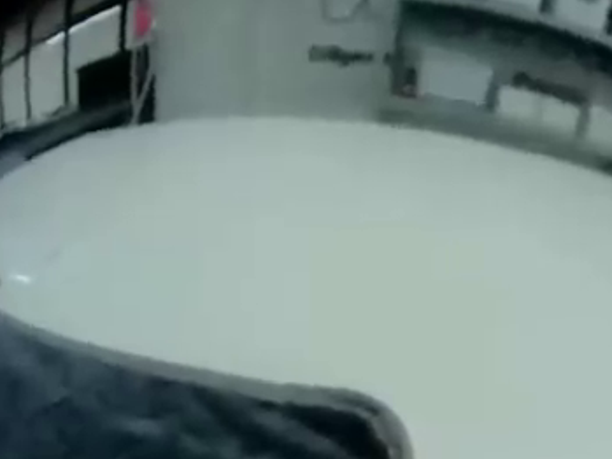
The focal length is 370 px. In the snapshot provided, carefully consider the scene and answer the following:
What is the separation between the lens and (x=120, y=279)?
0.241m

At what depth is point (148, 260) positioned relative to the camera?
10.34 inches

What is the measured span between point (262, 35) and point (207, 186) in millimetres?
2245

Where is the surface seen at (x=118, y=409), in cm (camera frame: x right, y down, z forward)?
(-8.6, 6.9, 13.3)

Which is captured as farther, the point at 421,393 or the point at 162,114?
the point at 162,114

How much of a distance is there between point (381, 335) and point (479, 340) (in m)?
0.053

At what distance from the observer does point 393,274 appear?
0.754 ft

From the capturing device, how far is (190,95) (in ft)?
8.368

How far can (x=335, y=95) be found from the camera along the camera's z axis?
2311 millimetres

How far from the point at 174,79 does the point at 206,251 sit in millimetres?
2721

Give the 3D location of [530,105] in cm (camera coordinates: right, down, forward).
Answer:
(114.1, -74.2, 168.0)

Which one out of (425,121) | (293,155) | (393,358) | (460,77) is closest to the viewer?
(393,358)

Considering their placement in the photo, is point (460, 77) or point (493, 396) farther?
point (460, 77)

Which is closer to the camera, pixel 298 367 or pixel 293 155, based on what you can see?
pixel 298 367

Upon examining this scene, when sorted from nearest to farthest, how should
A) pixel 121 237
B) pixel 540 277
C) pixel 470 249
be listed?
pixel 540 277
pixel 470 249
pixel 121 237

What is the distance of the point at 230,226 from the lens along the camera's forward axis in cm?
30.1

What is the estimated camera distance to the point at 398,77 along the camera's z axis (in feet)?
6.120

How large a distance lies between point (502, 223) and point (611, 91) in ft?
7.803

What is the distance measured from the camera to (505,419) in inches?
4.91

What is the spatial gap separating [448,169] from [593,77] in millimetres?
2198

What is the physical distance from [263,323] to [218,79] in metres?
2.605

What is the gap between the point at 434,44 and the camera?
1990 mm

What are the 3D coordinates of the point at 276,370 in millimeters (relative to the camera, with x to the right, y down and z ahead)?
(-15, 63, 162)
